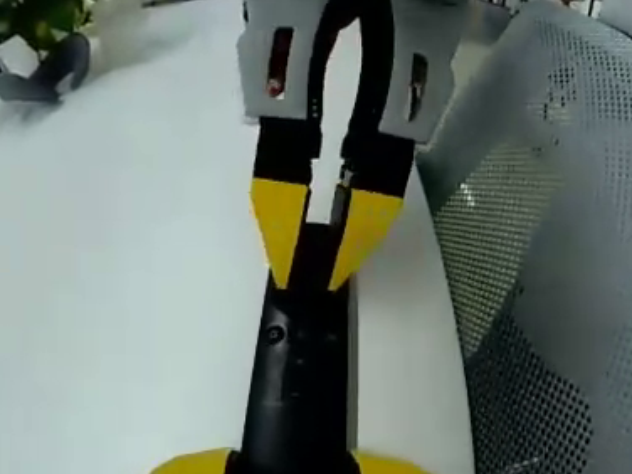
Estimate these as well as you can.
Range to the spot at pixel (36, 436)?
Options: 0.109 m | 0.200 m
0.109 m
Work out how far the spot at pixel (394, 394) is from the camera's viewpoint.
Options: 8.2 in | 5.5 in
5.5 in
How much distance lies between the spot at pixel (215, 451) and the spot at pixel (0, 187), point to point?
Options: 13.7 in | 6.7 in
13.7 in
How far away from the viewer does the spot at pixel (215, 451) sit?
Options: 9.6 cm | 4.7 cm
9.6 cm
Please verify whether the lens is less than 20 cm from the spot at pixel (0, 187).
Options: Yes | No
No
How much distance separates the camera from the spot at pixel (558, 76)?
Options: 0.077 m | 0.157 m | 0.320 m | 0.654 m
0.157 m
